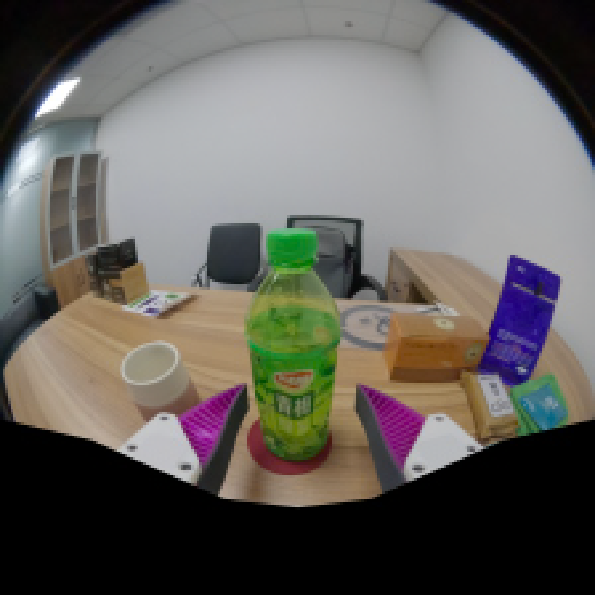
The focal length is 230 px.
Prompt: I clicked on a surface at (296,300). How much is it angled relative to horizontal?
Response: 62°

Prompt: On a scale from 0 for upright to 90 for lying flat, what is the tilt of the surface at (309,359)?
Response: 4°

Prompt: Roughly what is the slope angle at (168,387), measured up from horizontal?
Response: 83°

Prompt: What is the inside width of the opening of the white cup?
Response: 2.7 inches

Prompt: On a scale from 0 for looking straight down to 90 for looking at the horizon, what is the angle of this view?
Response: 67°

